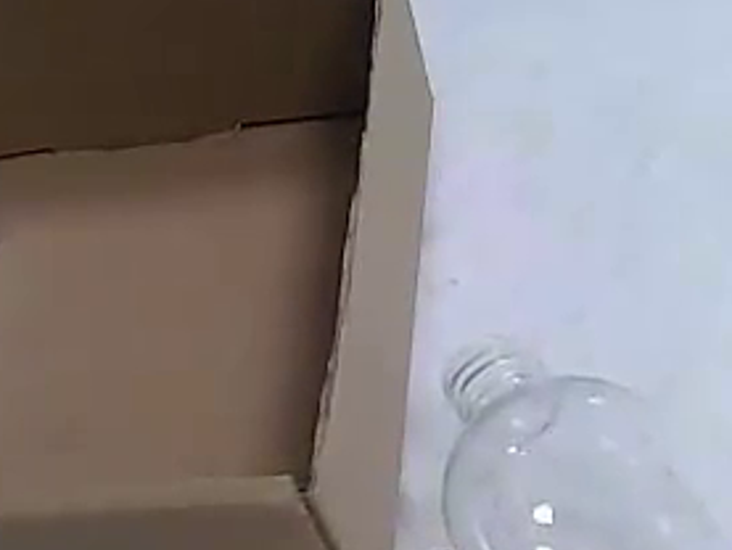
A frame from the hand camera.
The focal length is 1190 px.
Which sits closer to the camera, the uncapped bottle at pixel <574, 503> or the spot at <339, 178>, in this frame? The uncapped bottle at pixel <574, 503>
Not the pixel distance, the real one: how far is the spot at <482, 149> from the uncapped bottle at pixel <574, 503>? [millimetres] ~107 millimetres
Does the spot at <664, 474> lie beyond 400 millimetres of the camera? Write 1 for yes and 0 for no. 0
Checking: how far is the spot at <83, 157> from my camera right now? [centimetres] ~32.8 centimetres
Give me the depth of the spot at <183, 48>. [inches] ~12.1 inches
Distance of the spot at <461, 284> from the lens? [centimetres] ~27.2 centimetres
